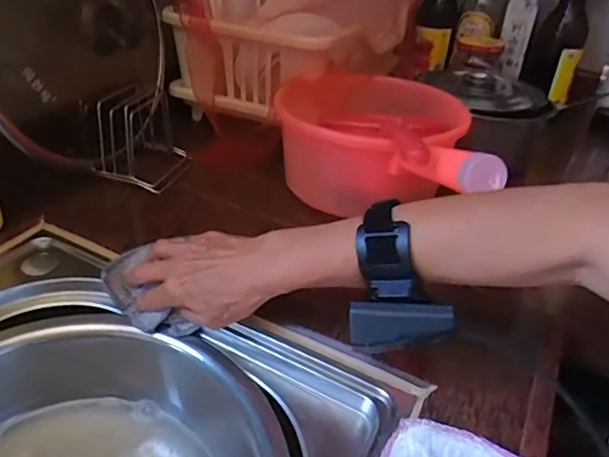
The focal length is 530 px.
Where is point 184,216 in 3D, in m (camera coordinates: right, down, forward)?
(-0.139, -0.013, 0.598)

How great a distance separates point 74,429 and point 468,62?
2.456 ft

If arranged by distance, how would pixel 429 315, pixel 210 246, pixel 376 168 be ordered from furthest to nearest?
pixel 376 168 → pixel 210 246 → pixel 429 315

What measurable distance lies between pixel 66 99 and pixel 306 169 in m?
0.381

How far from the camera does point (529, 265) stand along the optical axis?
33.2 centimetres

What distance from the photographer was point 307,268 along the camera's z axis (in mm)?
388

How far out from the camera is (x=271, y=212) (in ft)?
1.957

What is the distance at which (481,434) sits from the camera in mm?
378

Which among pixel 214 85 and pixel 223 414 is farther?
pixel 214 85

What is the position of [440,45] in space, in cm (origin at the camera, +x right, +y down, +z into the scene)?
(23.3, -31.7, 92.4)

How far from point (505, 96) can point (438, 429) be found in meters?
0.485

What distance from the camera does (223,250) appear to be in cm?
42.5

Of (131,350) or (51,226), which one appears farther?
(51,226)

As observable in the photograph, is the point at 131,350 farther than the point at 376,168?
No

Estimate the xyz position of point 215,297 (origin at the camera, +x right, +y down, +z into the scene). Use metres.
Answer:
(-0.070, 0.054, 0.411)

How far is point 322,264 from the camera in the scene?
1.255 feet

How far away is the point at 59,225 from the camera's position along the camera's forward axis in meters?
0.549

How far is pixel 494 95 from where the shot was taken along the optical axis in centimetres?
70.8

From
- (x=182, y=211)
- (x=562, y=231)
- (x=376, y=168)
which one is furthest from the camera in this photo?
(x=182, y=211)

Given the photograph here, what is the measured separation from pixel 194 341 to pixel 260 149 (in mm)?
339

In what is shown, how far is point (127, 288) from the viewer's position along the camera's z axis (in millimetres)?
488

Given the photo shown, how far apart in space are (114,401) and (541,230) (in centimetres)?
38.4

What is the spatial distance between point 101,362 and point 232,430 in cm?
12.8
